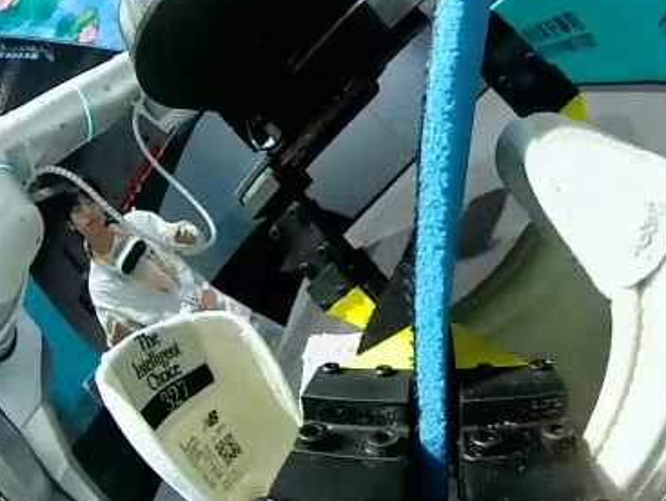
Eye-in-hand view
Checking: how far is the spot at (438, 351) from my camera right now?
0.078 m
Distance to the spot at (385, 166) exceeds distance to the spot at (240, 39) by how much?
2.445 m
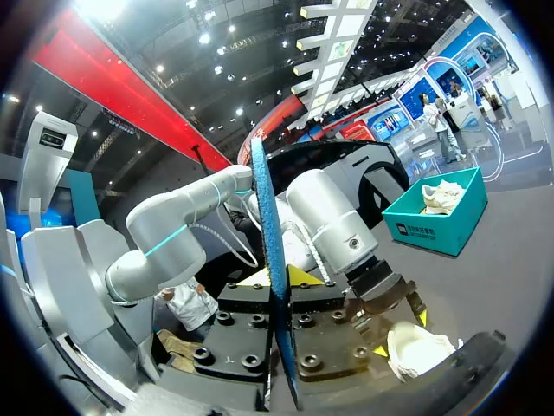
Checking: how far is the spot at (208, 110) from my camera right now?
5.162 m
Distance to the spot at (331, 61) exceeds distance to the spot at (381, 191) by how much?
4.105 m
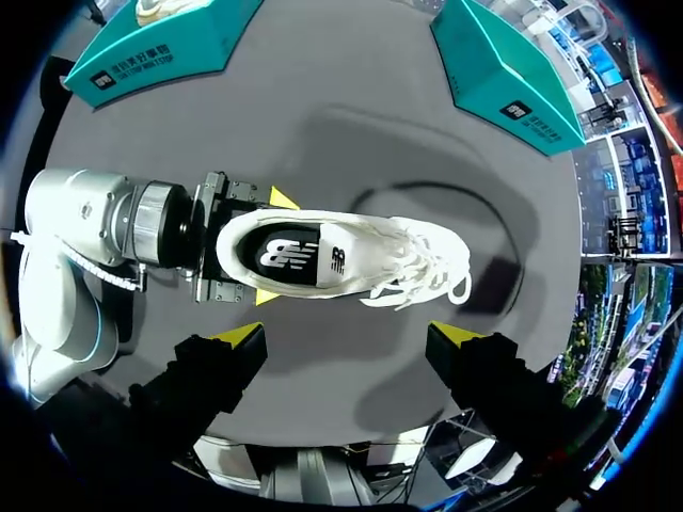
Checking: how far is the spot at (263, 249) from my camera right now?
0.218 m
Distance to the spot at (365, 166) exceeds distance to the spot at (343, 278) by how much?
0.103 m
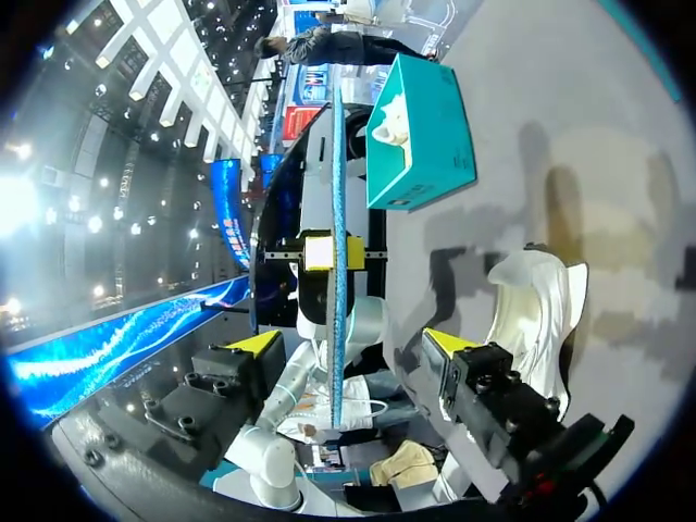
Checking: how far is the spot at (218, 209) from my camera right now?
5.626 m
